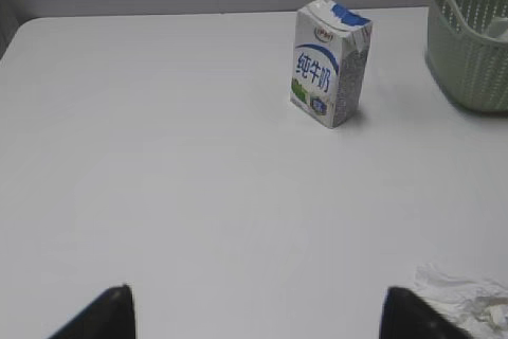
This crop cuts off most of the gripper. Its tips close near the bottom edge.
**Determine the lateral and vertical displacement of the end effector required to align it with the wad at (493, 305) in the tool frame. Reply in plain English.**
Aligning the claw with the wad at (493, 305) in the tool frame takes 168 millimetres to the right and 132 millimetres down.

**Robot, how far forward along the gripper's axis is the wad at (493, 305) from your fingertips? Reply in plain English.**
To be level with the wad at (493, 305), the gripper must still advance 214 millimetres.

